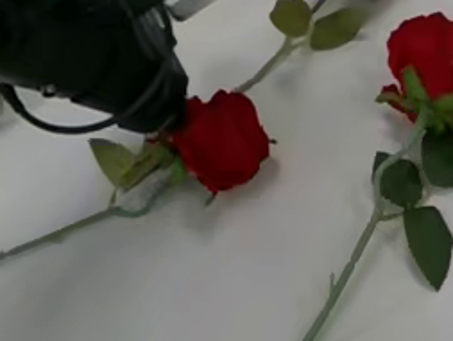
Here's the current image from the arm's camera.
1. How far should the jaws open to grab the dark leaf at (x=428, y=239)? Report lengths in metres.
0.027 m.
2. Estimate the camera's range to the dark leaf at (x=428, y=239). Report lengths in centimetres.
44.0 cm.
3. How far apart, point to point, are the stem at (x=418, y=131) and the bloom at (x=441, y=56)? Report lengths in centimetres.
5.3 cm.
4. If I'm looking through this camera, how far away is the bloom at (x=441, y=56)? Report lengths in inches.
18.1 in.
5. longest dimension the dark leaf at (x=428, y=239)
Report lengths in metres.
0.048 m.
